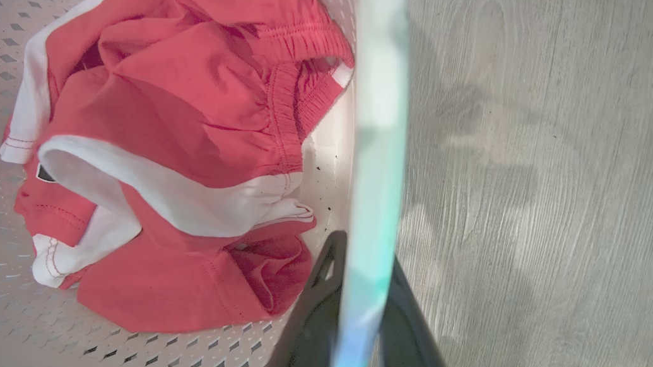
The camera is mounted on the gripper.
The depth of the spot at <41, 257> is 0.21 m.
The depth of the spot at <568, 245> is 0.35 m.
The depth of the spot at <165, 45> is 0.16 m.
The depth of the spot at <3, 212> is 0.23 m.
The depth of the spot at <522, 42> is 0.34 m.
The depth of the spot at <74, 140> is 0.14 m.
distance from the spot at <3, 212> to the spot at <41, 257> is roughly 0.06 m
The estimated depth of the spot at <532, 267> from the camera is 0.36 m.
